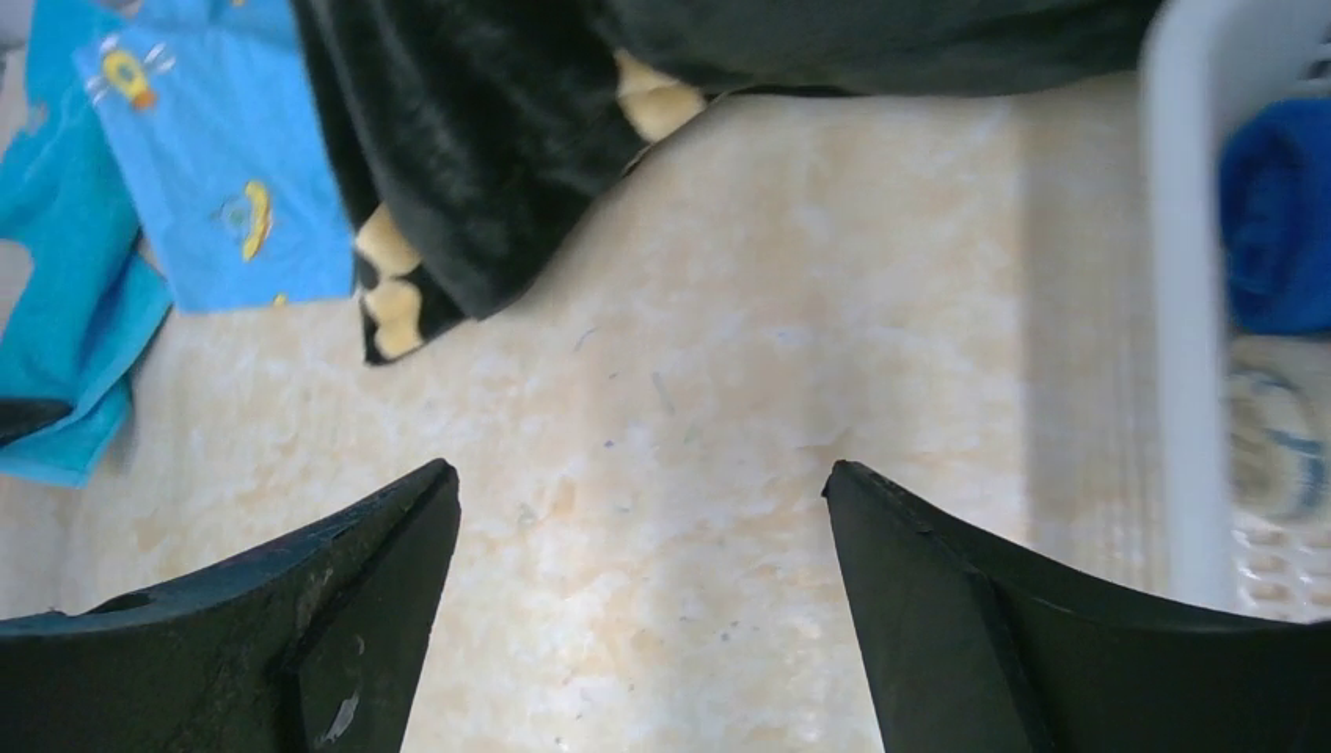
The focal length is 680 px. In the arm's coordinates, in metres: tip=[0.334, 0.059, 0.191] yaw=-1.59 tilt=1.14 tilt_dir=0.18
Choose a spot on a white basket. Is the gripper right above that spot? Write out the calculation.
White basket: at (1236, 50)
Where the gripper would land: (809, 507)
Gap right in the image ~ 0.144 m
Gap up in the image ~ 0.118 m
Image right, in the arm's axes = (cos(yaw), sin(yaw)) = (cos(-1.59), sin(-1.59)) = (-0.019, -1.000)
Image up, in the arm's axes = (-sin(yaw), cos(yaw)) = (1.000, -0.019)
Move = gap right * image right + gap up * image up = 0.144 * (-0.019, -1.000) + 0.118 * (1.000, -0.019) = (0.115, -0.146) m
Goal = tip + move = (0.334, 0.059) + (0.115, -0.146) = (0.449, -0.087) m
Distance to move = sqrt(0.115**2 + (-0.146)**2) = 0.186 m
Lined up (within 0.02 m)? 0.186 >= 0.02, so no
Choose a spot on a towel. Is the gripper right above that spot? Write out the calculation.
Towel: at (1278, 149)
Where the gripper would land: (809, 507)
Gap right in the image ~ 0.160 m
Gap up in the image ~ 0.100 m
Image right, in the arm's axes = (cos(yaw), sin(yaw)) = (cos(-1.59), sin(-1.59)) = (-0.019, -1.000)
Image up, in the arm's axes = (-sin(yaw), cos(yaw)) = (1.000, -0.019)
Move = gap right * image right + gap up * image up = 0.160 * (-0.019, -1.000) + 0.100 * (1.000, -0.019) = (0.097, -0.162) m
Goal = tip + move = (0.334, 0.059) + (0.097, -0.162) = (0.431, -0.103) m
Distance to move = sqrt(0.097**2 + (-0.162)**2) = 0.189 m
Lined up (within 0.02 m)? 0.189 >= 0.02, so no
